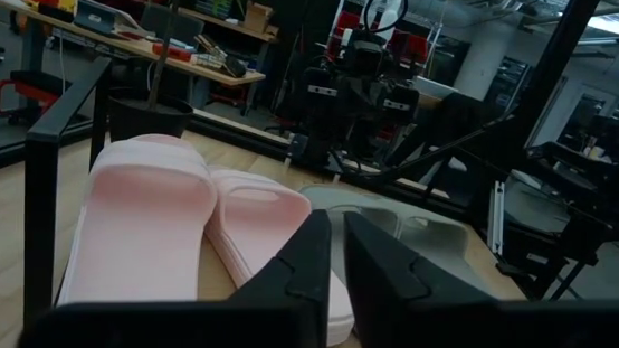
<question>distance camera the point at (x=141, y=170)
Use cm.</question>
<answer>29.9 centimeters.</answer>
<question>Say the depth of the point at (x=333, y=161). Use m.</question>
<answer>0.803 meters.</answer>
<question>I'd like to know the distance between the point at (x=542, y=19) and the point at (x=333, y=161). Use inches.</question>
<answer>205.3 inches.</answer>
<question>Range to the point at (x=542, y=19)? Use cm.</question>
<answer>462.8 centimeters.</answer>
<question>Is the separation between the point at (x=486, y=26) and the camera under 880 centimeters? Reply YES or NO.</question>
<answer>YES.</answer>
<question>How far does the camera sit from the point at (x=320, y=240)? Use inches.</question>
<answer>3.3 inches.</answer>
